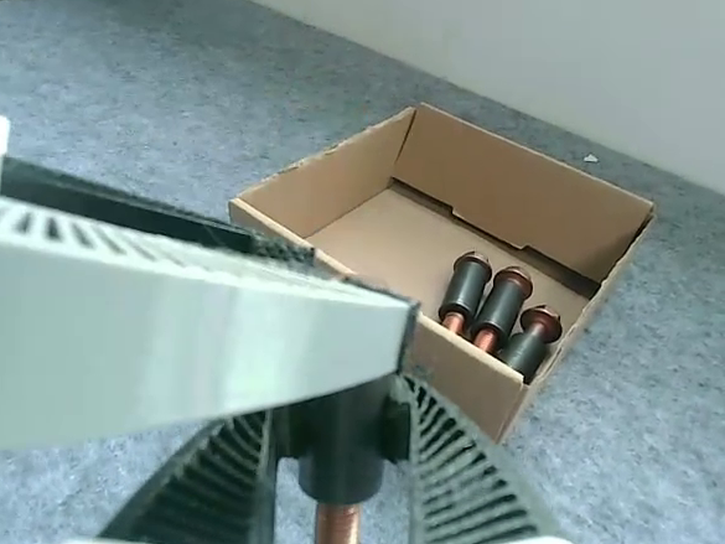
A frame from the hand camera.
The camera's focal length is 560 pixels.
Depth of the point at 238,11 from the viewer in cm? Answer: Roughly 60.0 cm
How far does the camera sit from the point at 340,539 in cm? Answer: Roughly 11.9 cm
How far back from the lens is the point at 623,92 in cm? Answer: Roughly 41.9 cm
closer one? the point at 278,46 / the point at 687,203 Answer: The point at 687,203
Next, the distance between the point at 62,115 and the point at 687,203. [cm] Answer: Roughly 44.5 cm
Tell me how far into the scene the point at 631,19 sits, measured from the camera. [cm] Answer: Roughly 39.2 cm
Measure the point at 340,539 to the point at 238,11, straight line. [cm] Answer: Roughly 59.8 cm
